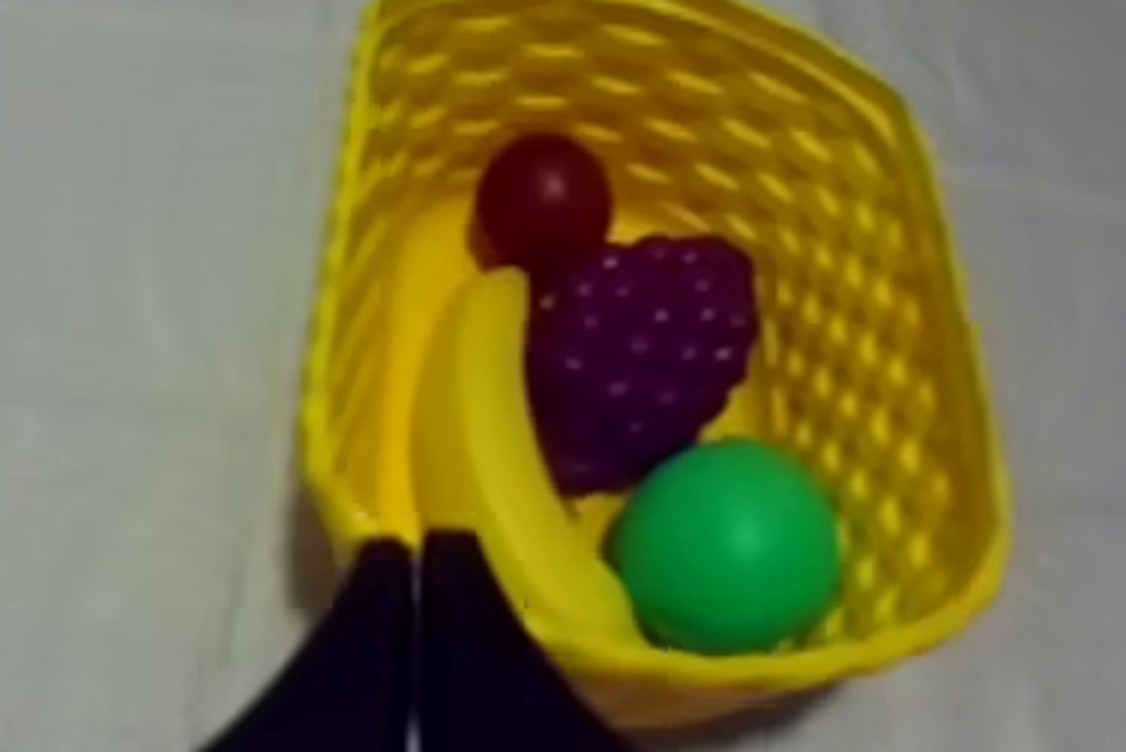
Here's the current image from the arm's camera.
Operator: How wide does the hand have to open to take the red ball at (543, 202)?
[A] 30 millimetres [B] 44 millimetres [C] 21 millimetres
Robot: B
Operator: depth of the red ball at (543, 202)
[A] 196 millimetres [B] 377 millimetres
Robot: B
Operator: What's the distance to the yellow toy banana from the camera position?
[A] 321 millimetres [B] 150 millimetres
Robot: A
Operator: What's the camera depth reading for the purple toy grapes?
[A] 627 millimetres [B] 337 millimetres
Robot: B
